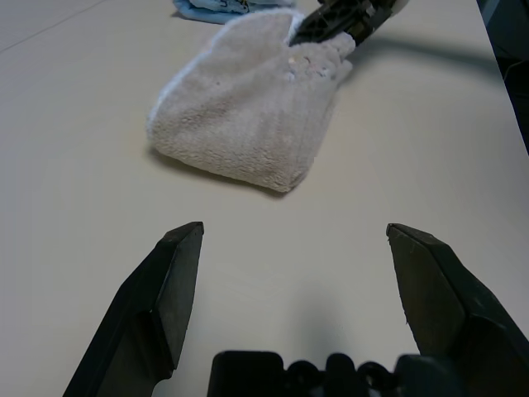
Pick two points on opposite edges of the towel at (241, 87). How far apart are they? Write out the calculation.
Physical span: about 13.1 cm
Edges: (188, 65), (327, 123)
Apparent span = sqrt((327 - 188)^2 + (123 - 65)^2) = 151 px
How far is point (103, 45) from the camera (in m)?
0.411
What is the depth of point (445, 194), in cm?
25.0
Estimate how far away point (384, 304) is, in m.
0.192
